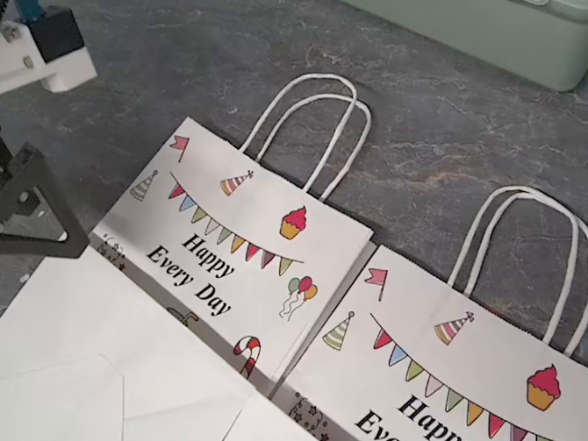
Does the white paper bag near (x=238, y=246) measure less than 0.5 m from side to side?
Yep.
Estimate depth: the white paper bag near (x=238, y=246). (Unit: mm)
Around 477 mm.
